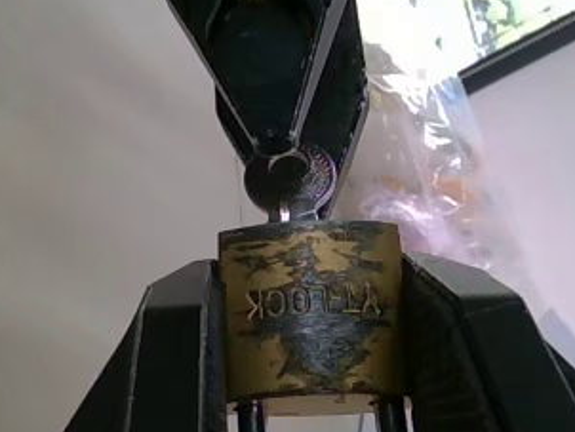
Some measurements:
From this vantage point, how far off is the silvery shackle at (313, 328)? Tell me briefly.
Approximately 9.2cm.
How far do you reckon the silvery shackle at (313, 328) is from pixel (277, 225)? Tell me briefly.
About 1.5cm.
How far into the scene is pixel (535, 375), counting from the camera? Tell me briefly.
6.8cm from the camera.
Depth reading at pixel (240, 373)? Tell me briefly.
9.1cm, roughly.
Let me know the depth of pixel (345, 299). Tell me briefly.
9.3cm from the camera.
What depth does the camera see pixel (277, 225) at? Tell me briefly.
I'd say 9.8cm.
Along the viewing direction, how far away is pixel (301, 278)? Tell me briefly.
It's about 9.4cm away.
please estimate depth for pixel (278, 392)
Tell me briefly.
Close to 8.9cm.
